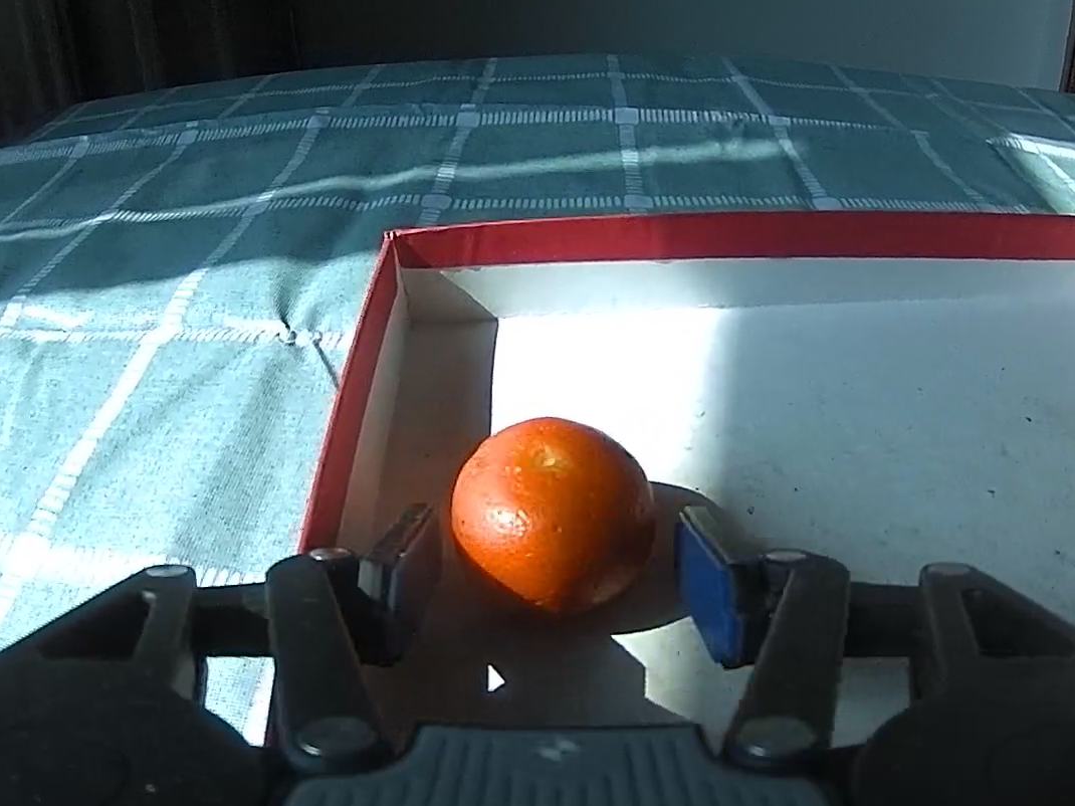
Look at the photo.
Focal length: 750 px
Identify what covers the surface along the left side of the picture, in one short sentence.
It is a blue-green cloth with a white checked pattern.
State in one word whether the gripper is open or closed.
Open
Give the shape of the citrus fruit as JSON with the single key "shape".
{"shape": "round"}
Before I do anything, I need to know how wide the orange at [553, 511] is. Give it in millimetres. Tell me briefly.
Something like 41 mm.
